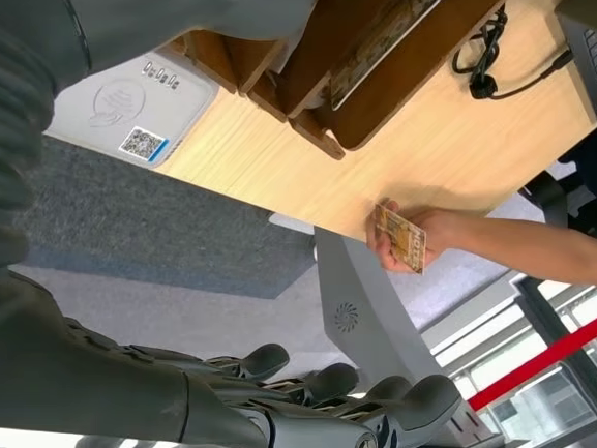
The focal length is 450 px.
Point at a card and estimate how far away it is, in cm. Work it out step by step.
Position in the image: (408, 235)
Endpoints: (374, 219), (425, 255)
Apparent size = √((425 − 374)² + (255 − 219)²) = 62 px
Real size ≈ 7.2 cm
Distance from the camera = focal length × real size / apparent size = 450 × 7.2 / 62 = 52.3 cm
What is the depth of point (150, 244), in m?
1.651
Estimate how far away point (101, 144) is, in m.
0.279
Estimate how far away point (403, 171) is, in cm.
46.7
